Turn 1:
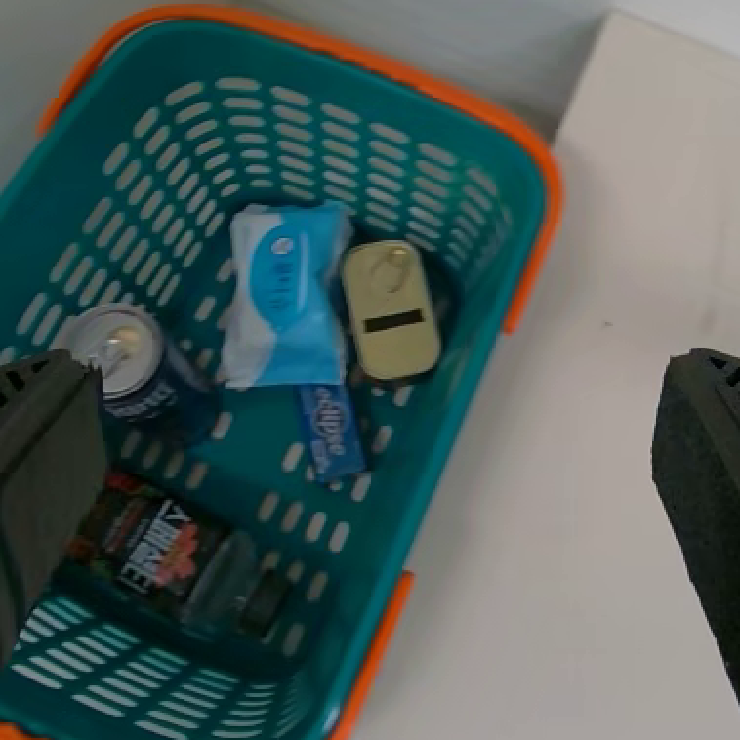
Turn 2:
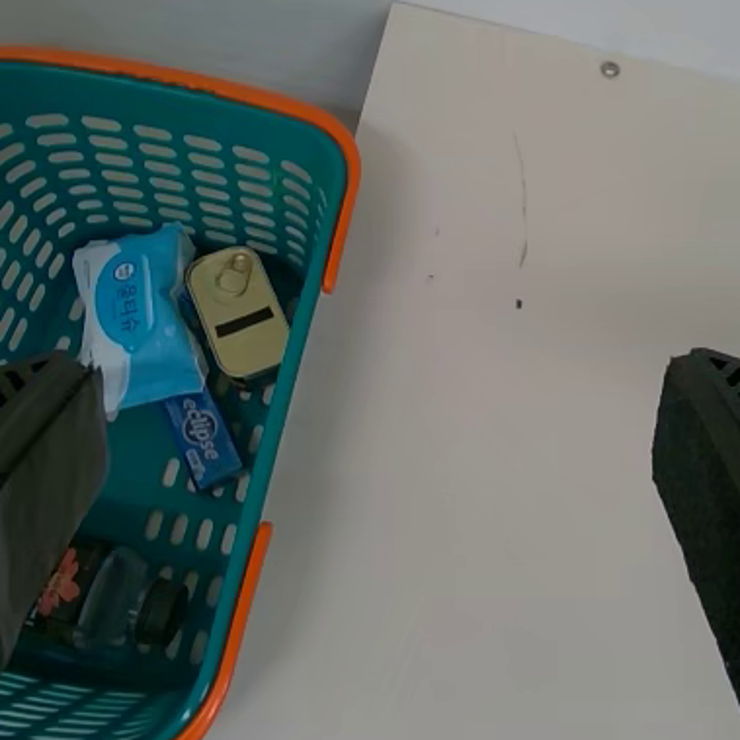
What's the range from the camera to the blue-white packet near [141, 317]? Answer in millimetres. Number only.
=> 539
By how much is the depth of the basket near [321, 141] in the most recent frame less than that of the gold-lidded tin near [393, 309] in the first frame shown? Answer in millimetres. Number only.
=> 73
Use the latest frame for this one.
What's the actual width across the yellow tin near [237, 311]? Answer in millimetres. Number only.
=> 56
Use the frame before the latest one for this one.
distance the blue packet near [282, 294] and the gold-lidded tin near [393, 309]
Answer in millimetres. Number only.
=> 78
